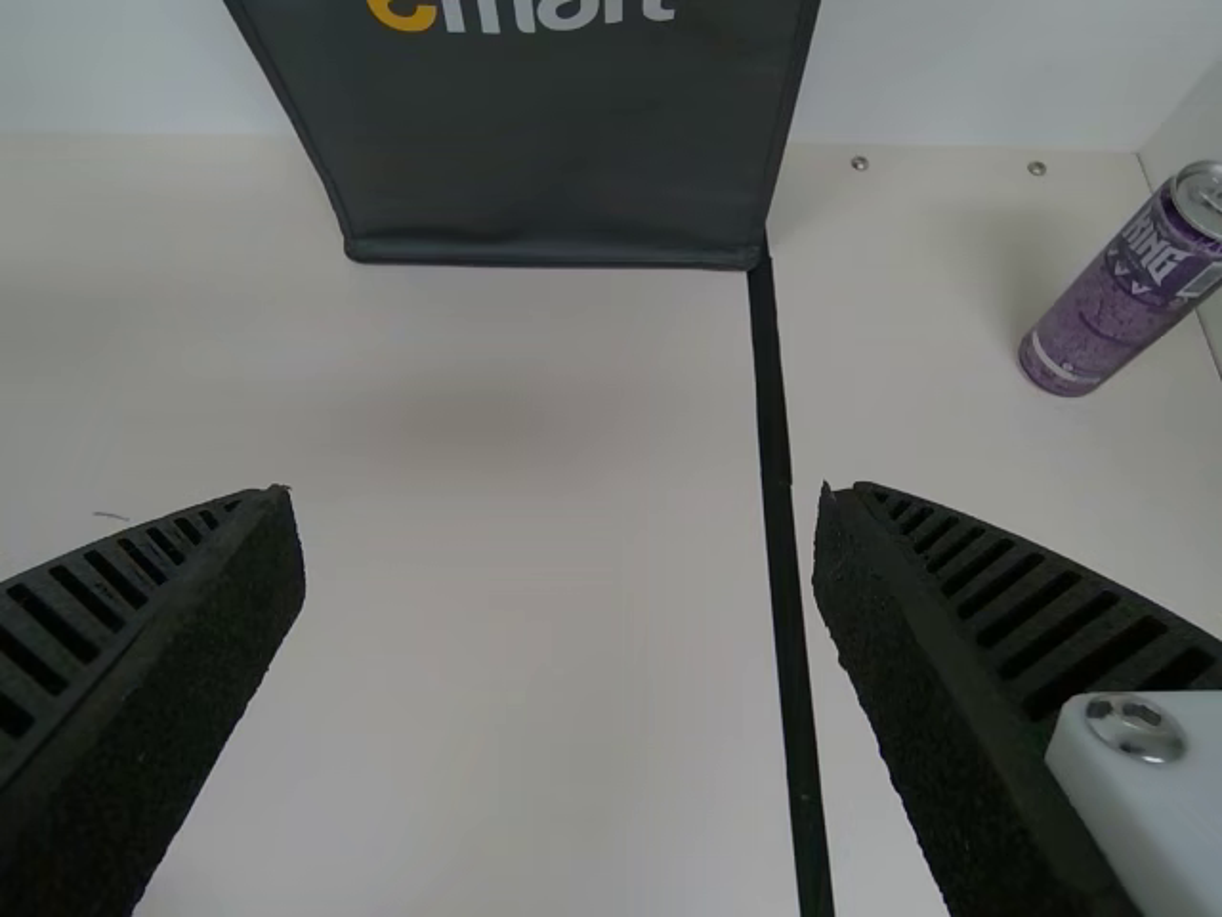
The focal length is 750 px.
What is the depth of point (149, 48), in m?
0.525
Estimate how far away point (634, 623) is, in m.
0.432
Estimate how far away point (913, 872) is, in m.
0.381
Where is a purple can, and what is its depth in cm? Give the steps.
Pixel: (1125, 289)
Edge pixels: (1103, 250), (1179, 319)
Size in pixels = √((1179 − 1103)² + (319 − 250)²) = 103 px
Physical size ≈ 5.5 cm
Depth = focal length × physical size ÷ size in pixels = 750 × 5.5 ÷ 103 = 40.0 cm
